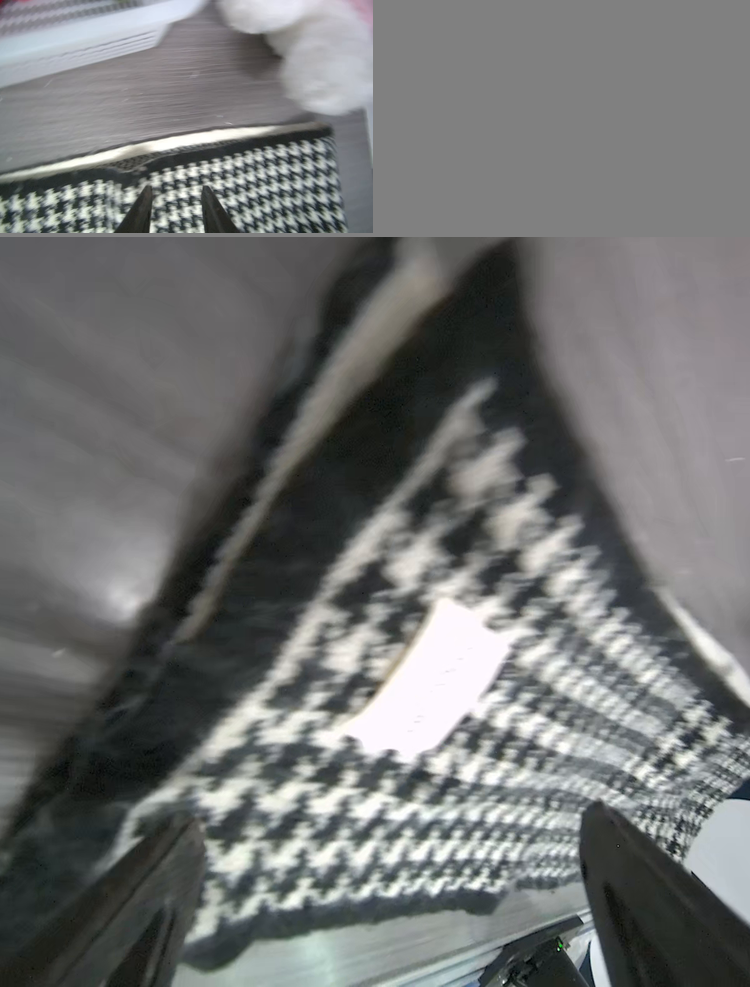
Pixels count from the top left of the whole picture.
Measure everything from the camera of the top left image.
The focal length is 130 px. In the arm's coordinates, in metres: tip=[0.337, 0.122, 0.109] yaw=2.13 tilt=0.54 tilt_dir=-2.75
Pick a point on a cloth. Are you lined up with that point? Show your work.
Cloth: pixel (262, 181)
Where the gripper would land: (175, 159)
Gap right in the picture: about 0.135 m
Gap up in the picture: about -0.035 m
Picture right, in the arm's axes = (cos(yaw), sin(yaw)) = (cos(2.13), sin(2.13)) = (-0.531, 0.848)
Picture up, in the arm's axes = (-sin(yaw), cos(yaw)) = (-0.848, -0.531)
Move = gap right * picture right + gap up * picture up = 0.135 * (-0.531, 0.848) + (-0.035) * (-0.848, -0.531) = (-0.042, 0.133) m
New position = tip + move = (0.337, 0.122) + (-0.042, 0.133) = (0.295, 0.255) m
Distance to move = sqrt((-0.042)^2 + 0.133^2) = 0.139 m
Lined up (within 0.02 m)? 0.139 >= 0.02, so no
